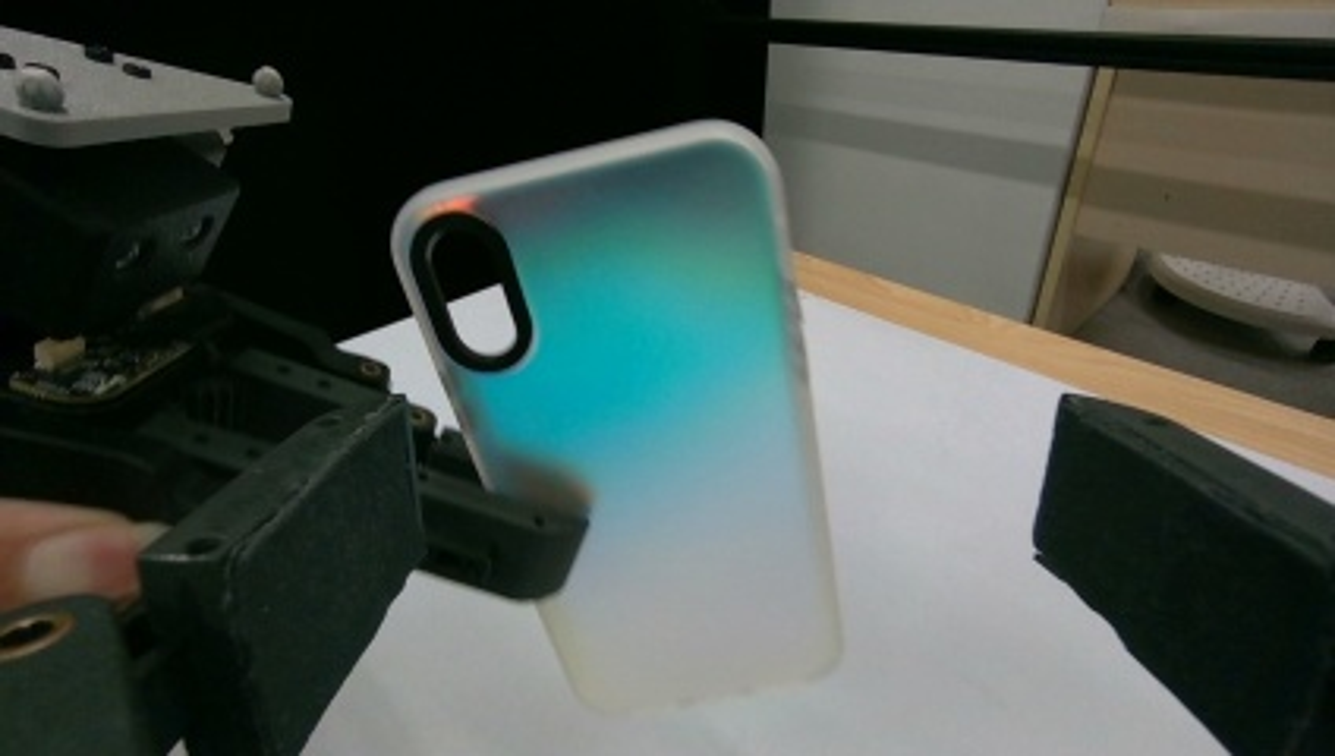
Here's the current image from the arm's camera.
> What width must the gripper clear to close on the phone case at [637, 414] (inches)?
2.8 in or so.
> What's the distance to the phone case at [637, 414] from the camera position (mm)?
Looks like 143 mm.
